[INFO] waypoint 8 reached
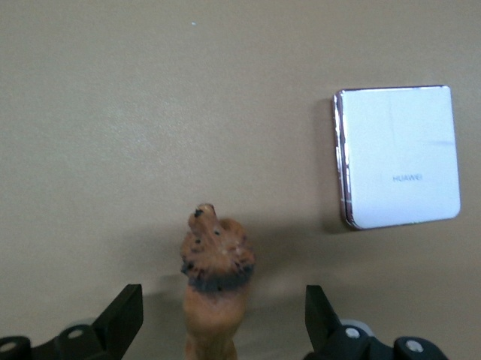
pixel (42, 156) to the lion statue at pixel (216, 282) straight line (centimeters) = 13.7
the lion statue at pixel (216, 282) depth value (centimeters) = 11.6
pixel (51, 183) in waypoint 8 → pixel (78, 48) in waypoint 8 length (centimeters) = 8.4
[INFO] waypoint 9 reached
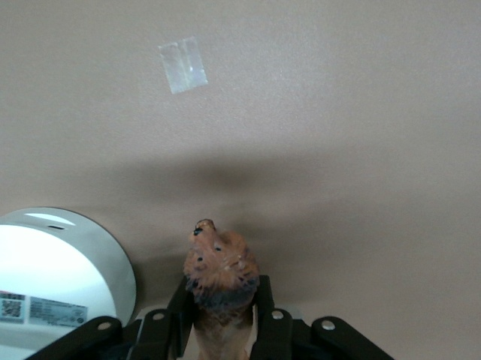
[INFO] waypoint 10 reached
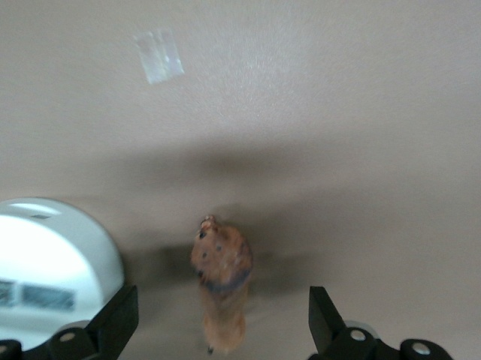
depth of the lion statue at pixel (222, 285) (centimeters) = 14.3
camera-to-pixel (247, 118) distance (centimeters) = 19.7
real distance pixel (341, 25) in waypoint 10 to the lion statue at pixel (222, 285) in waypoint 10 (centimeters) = 17.5
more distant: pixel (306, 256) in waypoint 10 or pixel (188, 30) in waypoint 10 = pixel (306, 256) in waypoint 10
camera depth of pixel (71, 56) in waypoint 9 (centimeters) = 17.7
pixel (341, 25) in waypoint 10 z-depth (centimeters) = 18.7
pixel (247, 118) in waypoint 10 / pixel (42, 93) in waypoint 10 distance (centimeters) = 13.4
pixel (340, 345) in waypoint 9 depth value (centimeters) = 9.7
